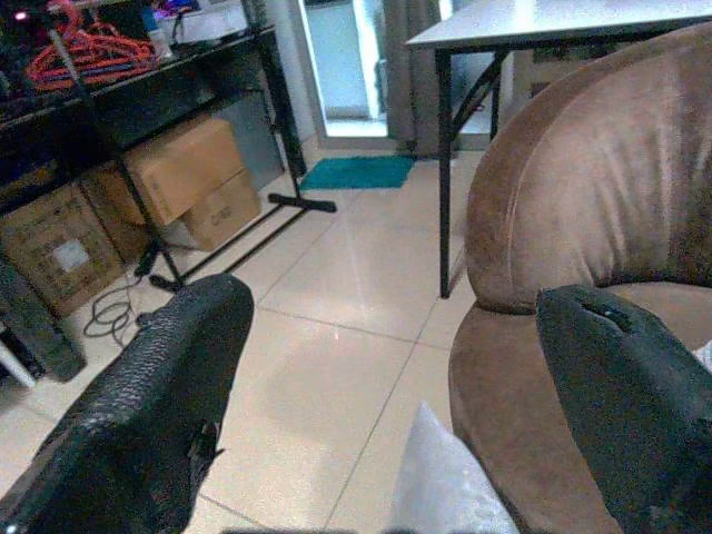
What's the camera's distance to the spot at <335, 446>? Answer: 96.5 centimeters.
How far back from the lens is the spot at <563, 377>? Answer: 10.0 centimeters.
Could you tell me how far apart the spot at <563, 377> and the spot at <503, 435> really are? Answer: 49.3 centimeters.
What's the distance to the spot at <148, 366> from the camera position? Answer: 6.4 centimeters.
